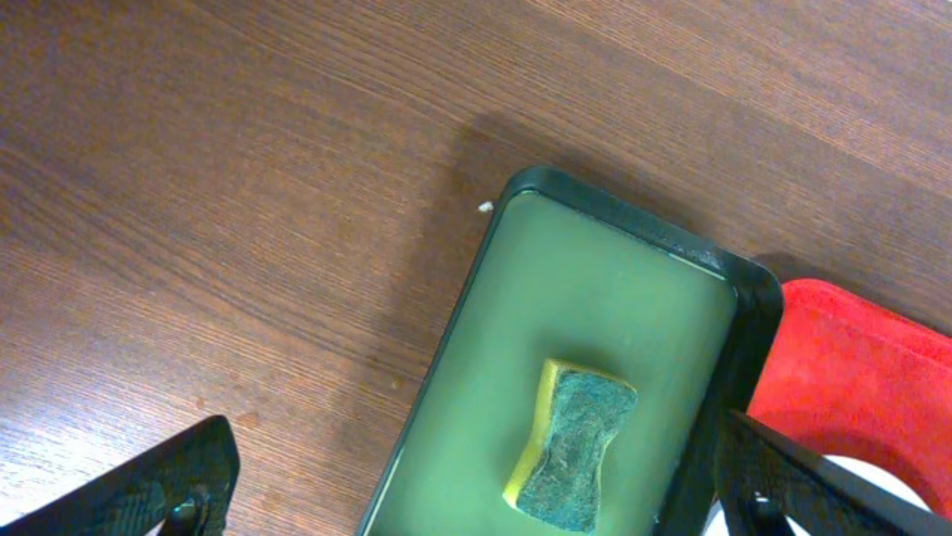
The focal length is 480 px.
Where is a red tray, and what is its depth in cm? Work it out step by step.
Position in the image: (854, 387)
Edge pixels: (843, 454), (905, 318)
Span in pixels = √((905 - 843)² + (454 - 318)²) = 149 px
Physical span ≈ 10.4 cm
Depth = focal length × physical span / span in pixels = 480 × 10.4 / 149 = 33.5 cm
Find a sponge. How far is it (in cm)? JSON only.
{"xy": [586, 401], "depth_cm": 29.1}
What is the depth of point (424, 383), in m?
0.29
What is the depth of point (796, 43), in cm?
35.6
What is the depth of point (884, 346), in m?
0.34
